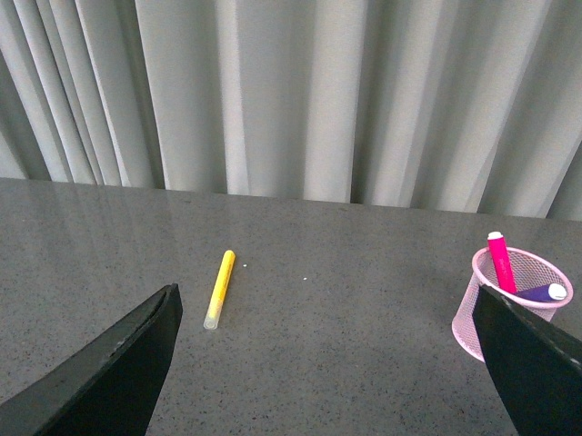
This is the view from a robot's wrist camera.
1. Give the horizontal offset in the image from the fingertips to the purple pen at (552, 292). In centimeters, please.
23.5 to the right
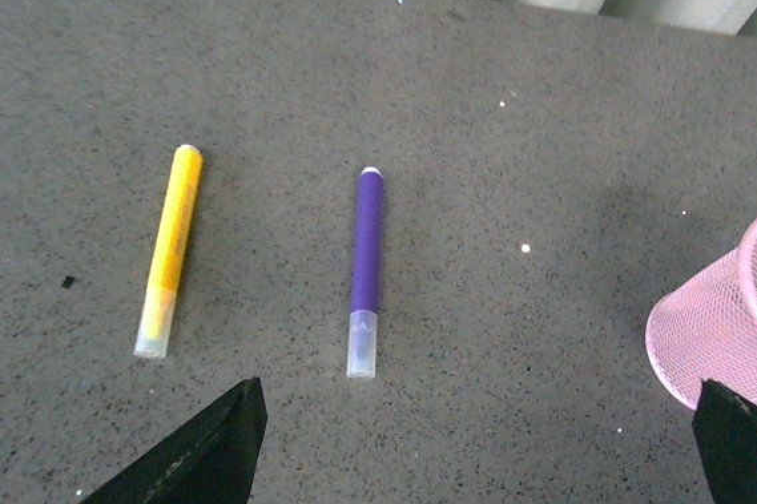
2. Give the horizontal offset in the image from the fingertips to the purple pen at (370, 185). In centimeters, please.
4.2 to the left
